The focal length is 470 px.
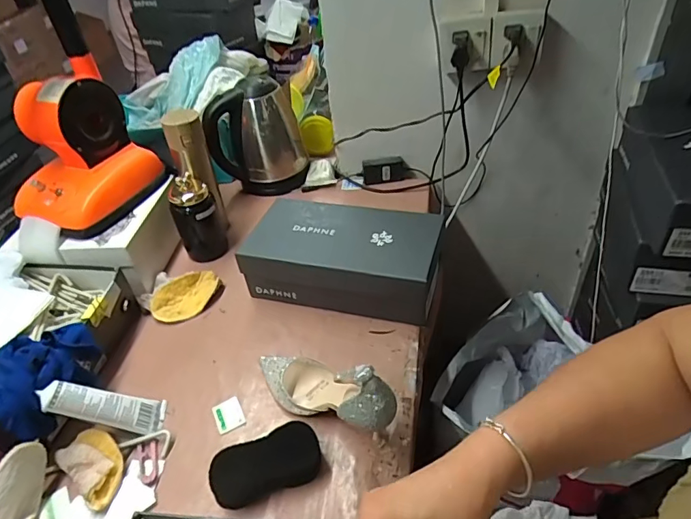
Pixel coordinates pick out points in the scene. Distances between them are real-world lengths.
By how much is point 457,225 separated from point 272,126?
45.5 cm

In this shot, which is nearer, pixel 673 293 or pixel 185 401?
pixel 185 401

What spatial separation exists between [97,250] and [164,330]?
6.43 inches

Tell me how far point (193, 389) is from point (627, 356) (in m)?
0.54

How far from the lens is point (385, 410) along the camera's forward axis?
0.50 metres

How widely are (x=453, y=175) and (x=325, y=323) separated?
17.33 inches

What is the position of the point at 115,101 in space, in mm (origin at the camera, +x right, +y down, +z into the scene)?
(-384, -264, 790)

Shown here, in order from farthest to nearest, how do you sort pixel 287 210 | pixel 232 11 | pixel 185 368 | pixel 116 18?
pixel 116 18, pixel 232 11, pixel 287 210, pixel 185 368

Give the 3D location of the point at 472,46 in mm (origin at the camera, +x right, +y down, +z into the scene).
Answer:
(212, -355, 790)

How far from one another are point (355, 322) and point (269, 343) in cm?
13.5

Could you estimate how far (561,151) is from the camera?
3.270 ft

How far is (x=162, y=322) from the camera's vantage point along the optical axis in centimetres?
75.8

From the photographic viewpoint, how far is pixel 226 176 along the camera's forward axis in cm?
102.0

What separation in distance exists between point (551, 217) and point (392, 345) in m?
0.60

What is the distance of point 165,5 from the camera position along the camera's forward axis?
1.13 metres

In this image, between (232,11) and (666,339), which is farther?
(232,11)

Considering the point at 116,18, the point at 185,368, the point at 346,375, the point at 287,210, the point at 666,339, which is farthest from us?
the point at 116,18

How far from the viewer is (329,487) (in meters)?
0.55

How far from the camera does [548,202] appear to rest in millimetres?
1053

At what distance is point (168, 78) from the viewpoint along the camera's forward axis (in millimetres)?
1009

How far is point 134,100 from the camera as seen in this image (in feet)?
3.46

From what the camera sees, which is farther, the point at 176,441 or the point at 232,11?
the point at 232,11

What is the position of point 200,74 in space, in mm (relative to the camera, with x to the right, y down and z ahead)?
(-302, -386, 987)
